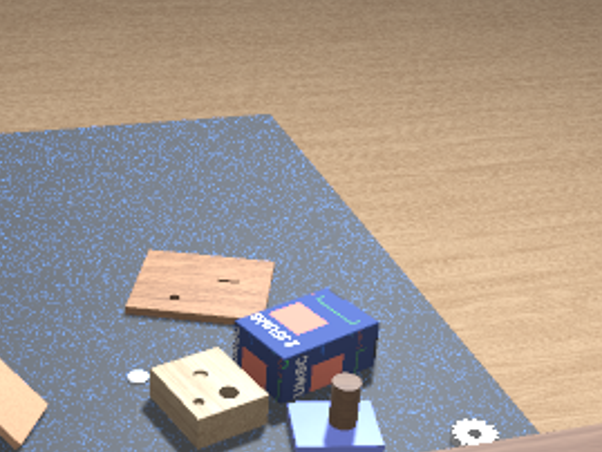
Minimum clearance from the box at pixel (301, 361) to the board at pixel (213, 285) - 3.3 cm
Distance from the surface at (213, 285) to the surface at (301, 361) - 18.8 cm
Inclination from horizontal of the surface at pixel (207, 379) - 2 degrees
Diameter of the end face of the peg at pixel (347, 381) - 2.4 cm
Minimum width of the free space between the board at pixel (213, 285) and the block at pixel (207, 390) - 8.2 cm
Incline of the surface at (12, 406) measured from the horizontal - 42 degrees
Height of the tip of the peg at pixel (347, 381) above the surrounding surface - 4.0 cm
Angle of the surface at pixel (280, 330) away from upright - 90 degrees
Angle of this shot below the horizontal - 27 degrees
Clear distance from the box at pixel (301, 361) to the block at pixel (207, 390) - 2.0 cm
